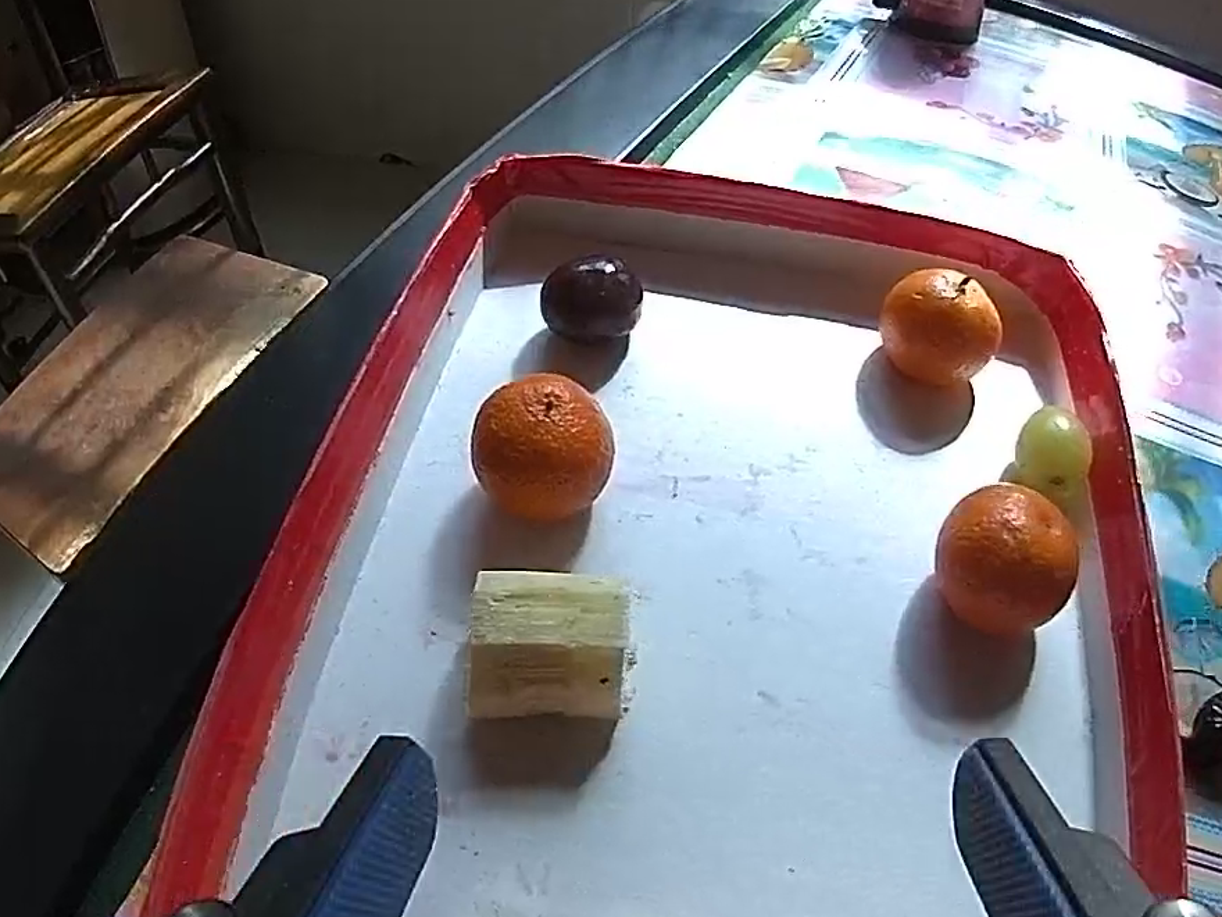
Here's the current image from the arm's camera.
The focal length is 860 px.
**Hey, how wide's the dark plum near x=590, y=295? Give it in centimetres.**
3.0 centimetres

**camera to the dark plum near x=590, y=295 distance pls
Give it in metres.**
0.243 metres

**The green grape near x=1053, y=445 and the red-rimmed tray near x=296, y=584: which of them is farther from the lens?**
the green grape

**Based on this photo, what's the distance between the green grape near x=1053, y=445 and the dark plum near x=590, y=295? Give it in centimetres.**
14.0 centimetres

